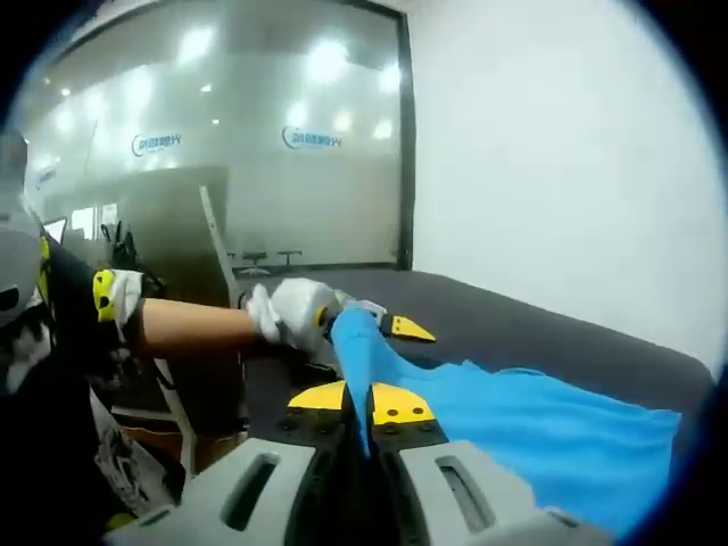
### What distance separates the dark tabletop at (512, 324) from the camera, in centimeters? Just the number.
42.4

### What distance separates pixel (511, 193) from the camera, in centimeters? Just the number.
60.7

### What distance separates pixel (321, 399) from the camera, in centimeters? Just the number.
8.7

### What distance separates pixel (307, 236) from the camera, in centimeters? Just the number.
94.7

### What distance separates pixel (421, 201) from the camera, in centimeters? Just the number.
100.8

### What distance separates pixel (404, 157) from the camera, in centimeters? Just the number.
102.4

